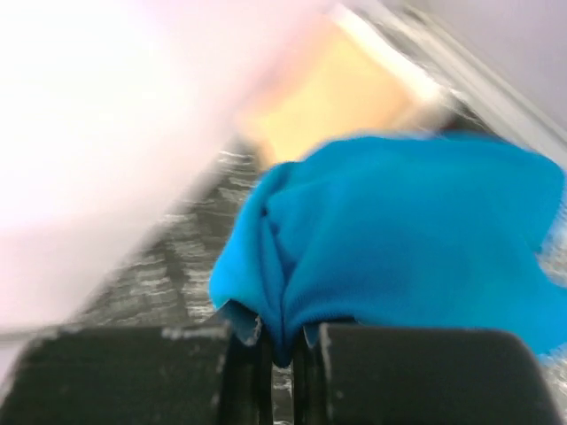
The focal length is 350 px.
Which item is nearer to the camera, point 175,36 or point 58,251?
point 175,36

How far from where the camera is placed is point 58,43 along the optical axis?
1.416 ft

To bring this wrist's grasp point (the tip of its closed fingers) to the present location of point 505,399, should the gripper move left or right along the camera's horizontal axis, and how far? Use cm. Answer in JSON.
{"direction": "right", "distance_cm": 2.1}

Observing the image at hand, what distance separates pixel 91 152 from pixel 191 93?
19.9 cm

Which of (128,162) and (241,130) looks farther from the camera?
(241,130)

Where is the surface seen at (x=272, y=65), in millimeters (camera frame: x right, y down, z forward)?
(-25, -260, 597)

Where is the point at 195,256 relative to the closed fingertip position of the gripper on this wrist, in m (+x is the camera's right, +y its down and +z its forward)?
(-0.204, 0.071, 0.631)

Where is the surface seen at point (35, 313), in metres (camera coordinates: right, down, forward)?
(-0.686, 0.266, 0.936)

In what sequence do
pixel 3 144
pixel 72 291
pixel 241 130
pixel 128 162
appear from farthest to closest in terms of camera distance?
pixel 72 291 → pixel 241 130 → pixel 128 162 → pixel 3 144

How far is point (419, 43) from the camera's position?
1.809 ft

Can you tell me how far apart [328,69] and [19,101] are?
0.438m

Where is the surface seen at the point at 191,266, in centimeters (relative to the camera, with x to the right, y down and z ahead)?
(-21.5, 11.2, 78.2)

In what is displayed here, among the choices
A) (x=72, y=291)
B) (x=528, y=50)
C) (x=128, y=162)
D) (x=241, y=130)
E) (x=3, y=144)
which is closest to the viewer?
(x=528, y=50)

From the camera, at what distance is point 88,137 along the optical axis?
1.835 feet

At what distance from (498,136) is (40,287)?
1012 millimetres

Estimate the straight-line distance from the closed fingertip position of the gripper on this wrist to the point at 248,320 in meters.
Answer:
0.070

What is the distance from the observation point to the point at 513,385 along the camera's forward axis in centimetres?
3.1

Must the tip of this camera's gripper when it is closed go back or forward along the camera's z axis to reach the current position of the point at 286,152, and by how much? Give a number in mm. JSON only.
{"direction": "forward", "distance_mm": 403}

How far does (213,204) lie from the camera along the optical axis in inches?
30.51

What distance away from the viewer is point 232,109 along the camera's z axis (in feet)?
2.101

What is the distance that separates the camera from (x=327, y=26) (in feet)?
1.891

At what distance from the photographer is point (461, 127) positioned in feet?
1.647

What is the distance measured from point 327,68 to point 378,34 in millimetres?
85

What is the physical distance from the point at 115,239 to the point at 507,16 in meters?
0.833

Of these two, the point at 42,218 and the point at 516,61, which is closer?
the point at 516,61

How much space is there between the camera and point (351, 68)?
0.495 meters

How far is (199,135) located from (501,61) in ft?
1.660
